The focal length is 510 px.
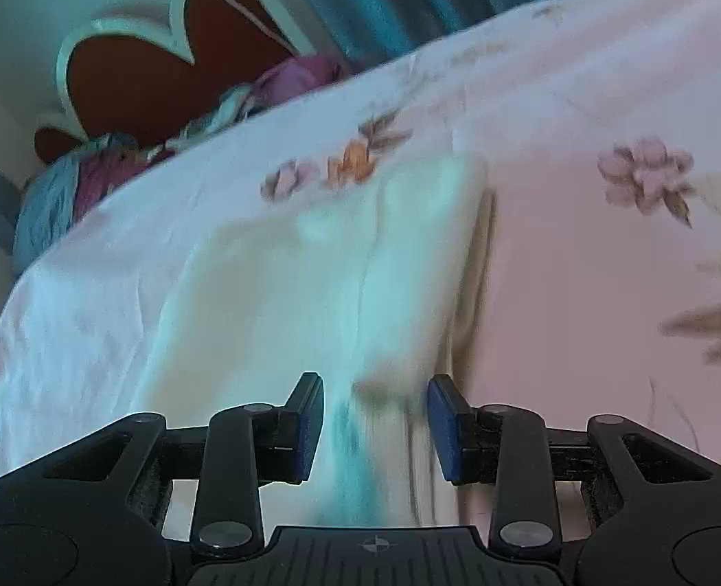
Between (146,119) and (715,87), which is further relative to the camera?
(146,119)

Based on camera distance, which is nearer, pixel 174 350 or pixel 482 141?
pixel 174 350

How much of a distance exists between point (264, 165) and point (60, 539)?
40.6 cm

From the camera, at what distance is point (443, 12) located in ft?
4.252

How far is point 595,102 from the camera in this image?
25.9 cm

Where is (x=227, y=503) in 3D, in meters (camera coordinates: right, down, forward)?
(-0.019, 0.030, 0.067)

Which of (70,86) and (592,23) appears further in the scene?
(70,86)

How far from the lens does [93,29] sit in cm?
148.5

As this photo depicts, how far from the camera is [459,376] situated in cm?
20.8

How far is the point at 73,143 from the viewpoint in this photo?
6.144 feet

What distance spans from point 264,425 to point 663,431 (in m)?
0.133

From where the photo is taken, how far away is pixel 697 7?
9.91 inches

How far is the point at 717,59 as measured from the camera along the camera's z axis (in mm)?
223

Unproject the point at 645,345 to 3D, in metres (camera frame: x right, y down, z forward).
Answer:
(0.106, 0.021, 0.170)

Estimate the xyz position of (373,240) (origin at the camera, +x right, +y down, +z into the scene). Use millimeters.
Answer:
(6, -25, 247)

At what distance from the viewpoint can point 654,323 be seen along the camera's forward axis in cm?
17.3

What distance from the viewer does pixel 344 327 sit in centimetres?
21.7

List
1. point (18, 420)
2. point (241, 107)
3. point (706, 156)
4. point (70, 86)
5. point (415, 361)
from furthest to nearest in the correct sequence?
1. point (70, 86)
2. point (241, 107)
3. point (18, 420)
4. point (706, 156)
5. point (415, 361)

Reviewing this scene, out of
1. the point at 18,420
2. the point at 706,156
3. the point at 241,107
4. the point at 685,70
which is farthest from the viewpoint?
the point at 241,107

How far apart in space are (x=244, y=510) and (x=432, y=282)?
0.144 metres

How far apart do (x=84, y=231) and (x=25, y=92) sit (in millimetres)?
1808

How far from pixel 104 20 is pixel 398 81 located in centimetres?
160.9

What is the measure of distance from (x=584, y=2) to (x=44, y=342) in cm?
59.3
